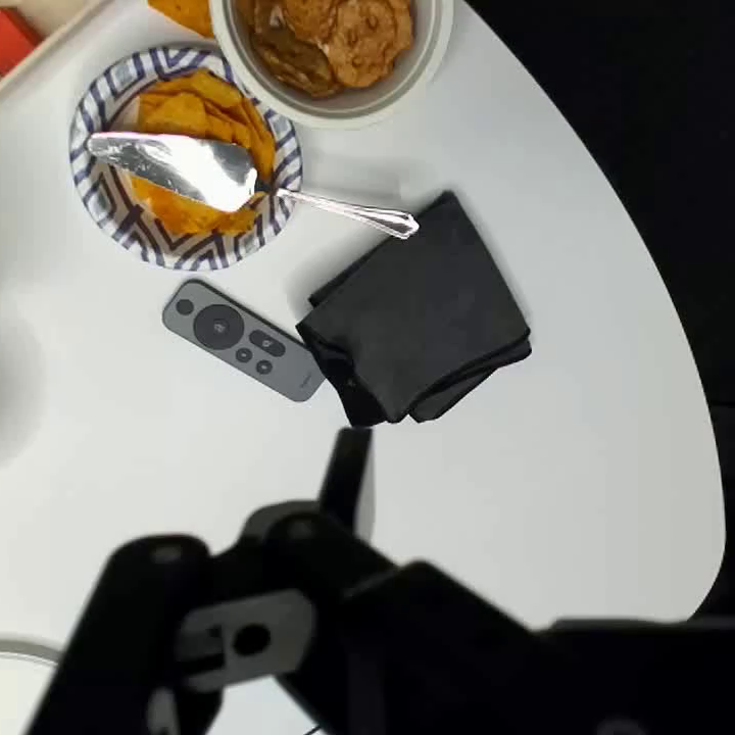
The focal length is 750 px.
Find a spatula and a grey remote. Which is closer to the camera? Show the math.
Spatula: pixel (181, 168), depth ≈ 52.7 cm
Grey remote: pixel (242, 340), depth ≈ 61.0 cm
Comparison: 52.7 < 61.0
Answer: spatula
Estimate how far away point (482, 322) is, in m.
0.65
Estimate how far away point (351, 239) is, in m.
0.60
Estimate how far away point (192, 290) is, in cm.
58.3
